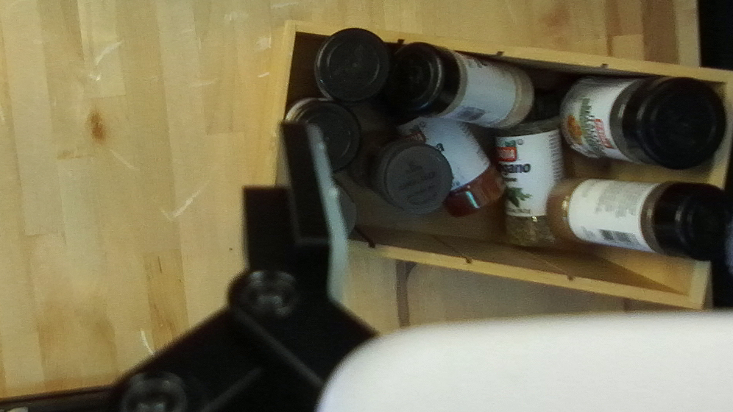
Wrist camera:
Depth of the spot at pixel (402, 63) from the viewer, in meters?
Maybe 0.474 m.
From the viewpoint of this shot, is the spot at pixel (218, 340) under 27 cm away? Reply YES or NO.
YES.
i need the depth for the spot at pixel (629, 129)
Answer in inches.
Depth: 19.6 in.
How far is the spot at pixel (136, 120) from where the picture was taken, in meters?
The depth is 0.549 m.
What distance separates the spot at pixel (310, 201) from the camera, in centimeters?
Maybe 13.5 cm.
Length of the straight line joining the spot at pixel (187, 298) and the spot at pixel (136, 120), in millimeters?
Just about 141 mm.
